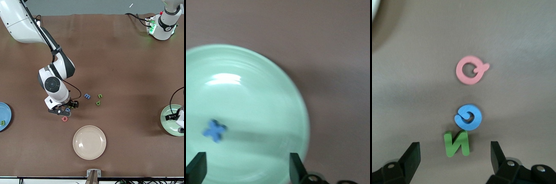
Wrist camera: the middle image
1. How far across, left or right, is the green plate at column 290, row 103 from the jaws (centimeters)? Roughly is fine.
right 5 cm
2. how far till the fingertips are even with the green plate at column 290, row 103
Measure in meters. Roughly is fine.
approximately 0.03 m
